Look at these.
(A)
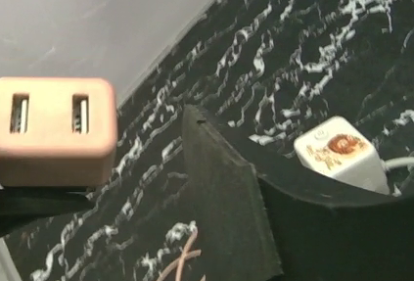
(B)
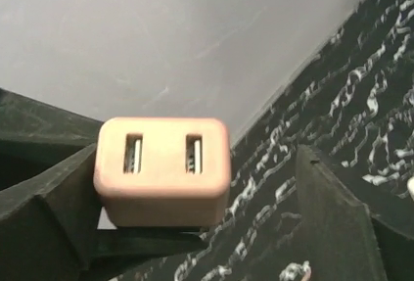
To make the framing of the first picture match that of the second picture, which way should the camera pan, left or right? Left
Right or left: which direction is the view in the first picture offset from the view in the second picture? Right
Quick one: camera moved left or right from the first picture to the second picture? Left
